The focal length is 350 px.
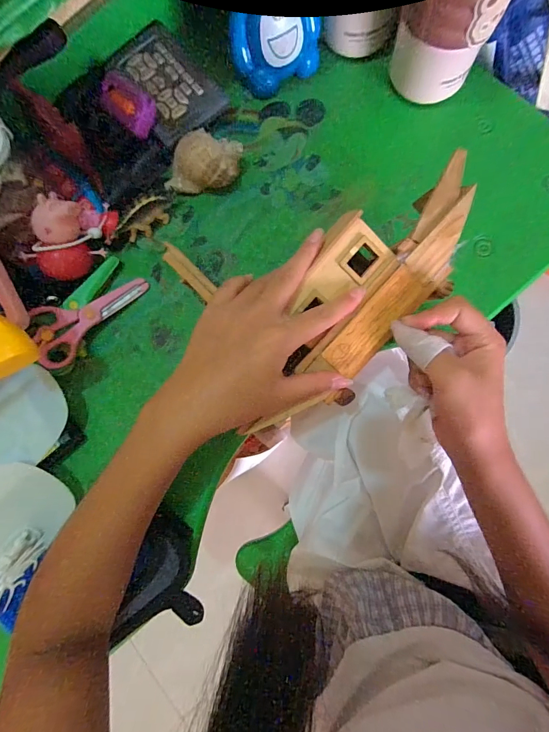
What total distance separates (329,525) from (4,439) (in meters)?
0.365

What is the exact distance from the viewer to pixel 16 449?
317 millimetres

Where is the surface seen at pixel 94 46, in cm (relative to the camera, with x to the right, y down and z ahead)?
(-19.0, -33.8, 37.4)

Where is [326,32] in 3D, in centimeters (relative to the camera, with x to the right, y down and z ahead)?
(5.3, -33.9, 35.9)

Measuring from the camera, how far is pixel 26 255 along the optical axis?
33.6 centimetres

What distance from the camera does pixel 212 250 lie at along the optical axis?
35.7 centimetres

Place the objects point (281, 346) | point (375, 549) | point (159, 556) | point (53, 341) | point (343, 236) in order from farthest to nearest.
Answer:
point (375, 549) → point (53, 341) → point (159, 556) → point (343, 236) → point (281, 346)

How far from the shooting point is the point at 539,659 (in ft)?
0.860

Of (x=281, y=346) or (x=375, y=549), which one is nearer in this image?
(x=281, y=346)

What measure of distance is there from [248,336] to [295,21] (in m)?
0.322

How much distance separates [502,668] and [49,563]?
0.369 m

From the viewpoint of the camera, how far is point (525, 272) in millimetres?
325

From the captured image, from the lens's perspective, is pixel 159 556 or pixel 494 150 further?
pixel 494 150

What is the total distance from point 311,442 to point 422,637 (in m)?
0.212

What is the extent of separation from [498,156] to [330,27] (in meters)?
0.211

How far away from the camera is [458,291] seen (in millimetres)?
331

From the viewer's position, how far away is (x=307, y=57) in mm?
360

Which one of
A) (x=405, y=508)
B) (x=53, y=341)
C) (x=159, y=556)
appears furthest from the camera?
(x=405, y=508)

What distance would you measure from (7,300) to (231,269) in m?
0.189

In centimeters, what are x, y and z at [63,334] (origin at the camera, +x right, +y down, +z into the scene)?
(-20.4, -3.1, 34.2)

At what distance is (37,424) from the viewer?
32.1cm

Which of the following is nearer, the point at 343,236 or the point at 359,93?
the point at 343,236

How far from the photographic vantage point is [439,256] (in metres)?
0.262
